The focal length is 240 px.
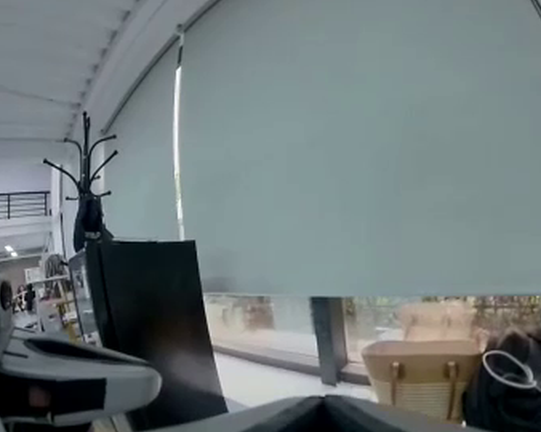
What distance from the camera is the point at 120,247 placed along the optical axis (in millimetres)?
725

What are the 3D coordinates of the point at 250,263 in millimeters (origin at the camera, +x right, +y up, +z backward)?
(-86, -192, -1002)

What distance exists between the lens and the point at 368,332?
919 millimetres

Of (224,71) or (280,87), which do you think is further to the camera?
(224,71)

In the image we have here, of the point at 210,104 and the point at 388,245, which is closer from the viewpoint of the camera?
the point at 388,245

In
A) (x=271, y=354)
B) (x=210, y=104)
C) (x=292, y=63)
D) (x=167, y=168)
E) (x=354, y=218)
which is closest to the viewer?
(x=354, y=218)

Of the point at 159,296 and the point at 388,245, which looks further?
the point at 159,296

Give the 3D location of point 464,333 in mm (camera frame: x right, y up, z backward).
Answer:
(761, -442, -678)

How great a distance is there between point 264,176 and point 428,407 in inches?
37.37

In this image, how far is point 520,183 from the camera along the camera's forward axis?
0.425 m

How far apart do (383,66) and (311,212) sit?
1.763 feet

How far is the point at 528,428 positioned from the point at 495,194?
57.2 centimetres

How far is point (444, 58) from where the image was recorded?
57.2 centimetres

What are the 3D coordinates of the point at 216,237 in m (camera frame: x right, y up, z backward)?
(-0.252, -0.096, -1.150)

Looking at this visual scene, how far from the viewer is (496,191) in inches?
18.33

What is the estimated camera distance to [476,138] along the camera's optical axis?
1.673ft

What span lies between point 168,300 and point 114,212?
1853 millimetres

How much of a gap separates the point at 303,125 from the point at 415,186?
17.76 inches

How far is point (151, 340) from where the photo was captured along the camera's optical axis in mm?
716

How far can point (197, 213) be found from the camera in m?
1.259

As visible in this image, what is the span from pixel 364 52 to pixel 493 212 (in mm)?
659

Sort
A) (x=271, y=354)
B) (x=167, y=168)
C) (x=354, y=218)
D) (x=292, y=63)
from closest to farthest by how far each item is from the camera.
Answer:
(x=354, y=218) < (x=292, y=63) < (x=271, y=354) < (x=167, y=168)

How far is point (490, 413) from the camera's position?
0.805ft
